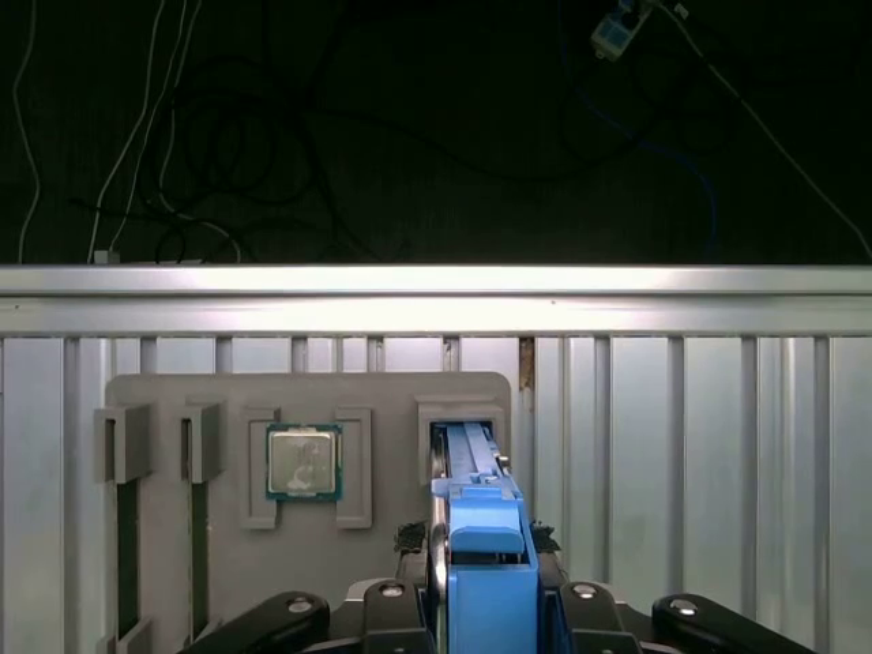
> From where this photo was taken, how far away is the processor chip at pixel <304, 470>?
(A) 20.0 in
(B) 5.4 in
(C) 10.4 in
C
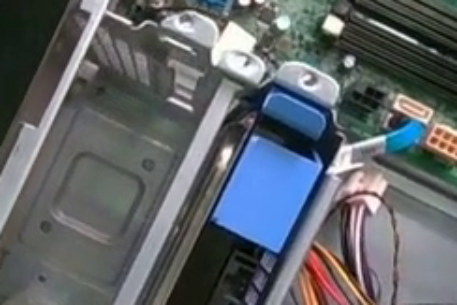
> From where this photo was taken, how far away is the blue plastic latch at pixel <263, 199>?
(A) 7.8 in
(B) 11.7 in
A
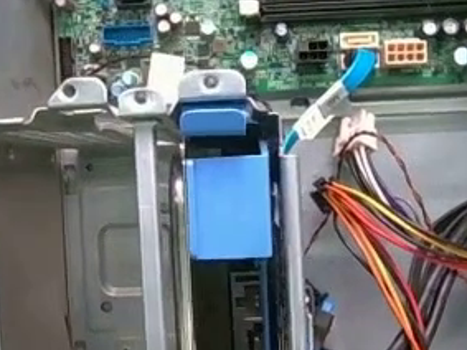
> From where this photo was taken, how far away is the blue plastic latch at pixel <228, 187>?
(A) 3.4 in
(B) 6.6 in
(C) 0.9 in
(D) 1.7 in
B
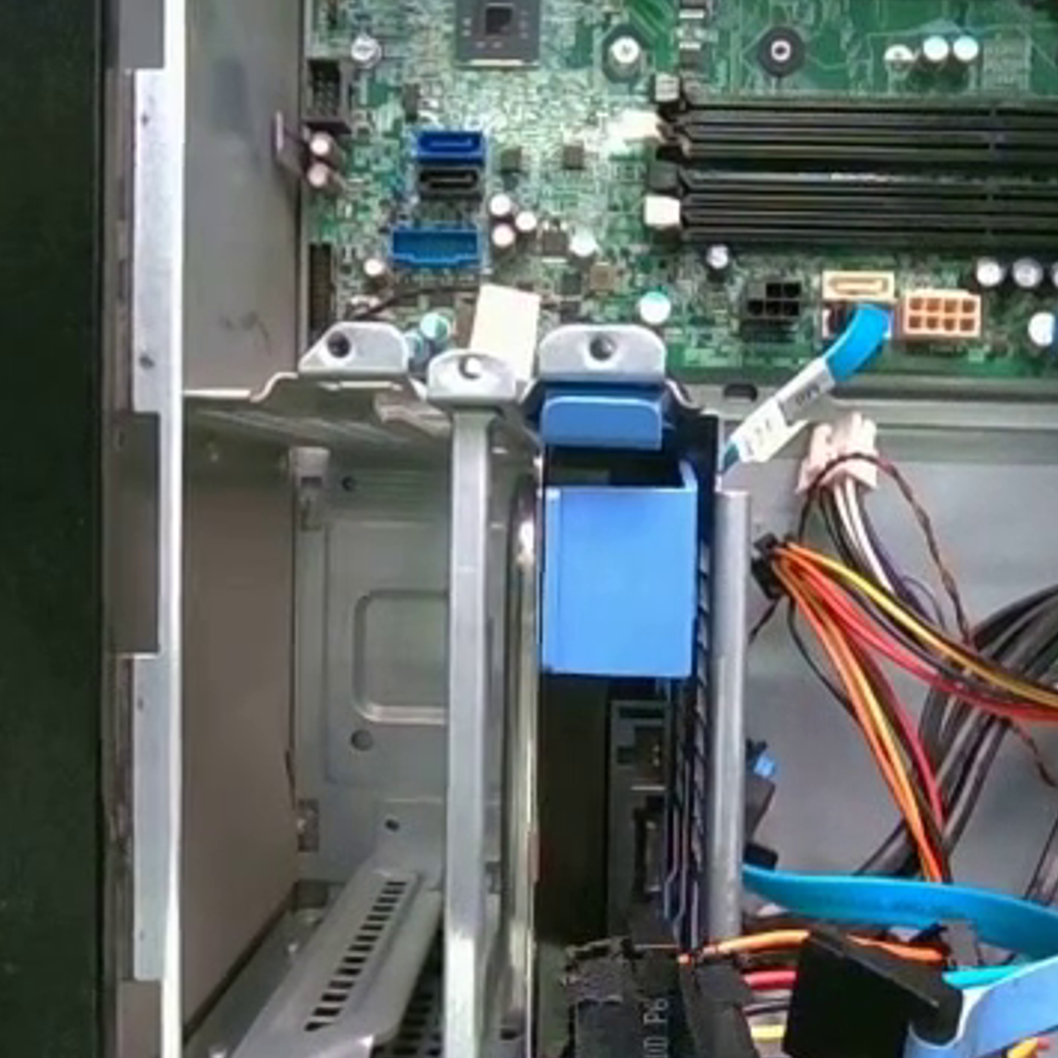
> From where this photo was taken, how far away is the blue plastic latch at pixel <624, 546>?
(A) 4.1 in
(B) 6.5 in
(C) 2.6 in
B
